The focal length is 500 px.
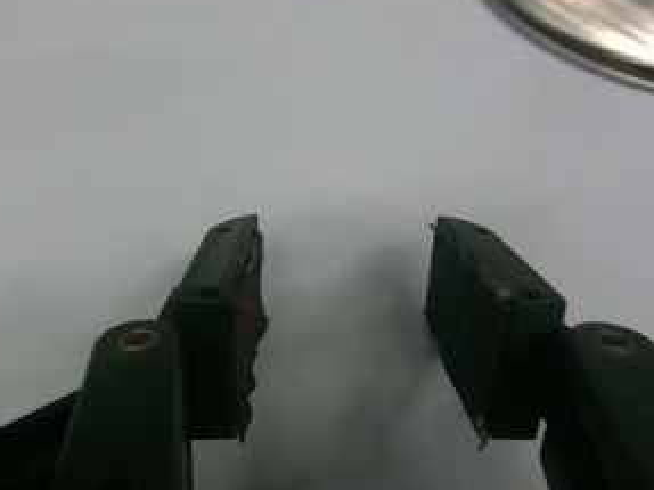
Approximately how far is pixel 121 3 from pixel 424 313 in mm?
142

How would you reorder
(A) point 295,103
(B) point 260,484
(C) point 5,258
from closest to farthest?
1. (B) point 260,484
2. (C) point 5,258
3. (A) point 295,103

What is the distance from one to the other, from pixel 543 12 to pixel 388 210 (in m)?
0.088

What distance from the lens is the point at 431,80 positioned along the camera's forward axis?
0.146 meters

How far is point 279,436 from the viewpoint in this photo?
10.0 cm

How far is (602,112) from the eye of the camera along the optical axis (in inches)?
5.53

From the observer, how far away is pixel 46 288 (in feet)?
0.374

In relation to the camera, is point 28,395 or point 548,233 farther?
point 548,233

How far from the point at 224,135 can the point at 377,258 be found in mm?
55

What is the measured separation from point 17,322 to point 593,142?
0.151 metres

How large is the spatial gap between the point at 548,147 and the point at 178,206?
9.9 cm

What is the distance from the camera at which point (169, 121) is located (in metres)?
0.138

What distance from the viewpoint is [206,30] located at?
156mm

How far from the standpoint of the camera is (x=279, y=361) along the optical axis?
10.7 cm

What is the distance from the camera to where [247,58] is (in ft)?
0.492

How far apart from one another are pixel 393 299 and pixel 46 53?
132 mm

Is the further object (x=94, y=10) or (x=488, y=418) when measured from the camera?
(x=94, y=10)

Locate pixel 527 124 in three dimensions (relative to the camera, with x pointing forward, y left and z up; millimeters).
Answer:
(138, -55, 33)

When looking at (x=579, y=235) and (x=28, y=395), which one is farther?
(x=579, y=235)

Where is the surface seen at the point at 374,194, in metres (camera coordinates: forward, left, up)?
(0.127, -0.012, 0.013)

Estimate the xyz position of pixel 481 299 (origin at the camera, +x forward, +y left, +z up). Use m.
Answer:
(0.074, -0.023, -0.008)

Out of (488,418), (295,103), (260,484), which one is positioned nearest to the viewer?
(488,418)

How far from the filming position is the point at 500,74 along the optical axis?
0.147 metres
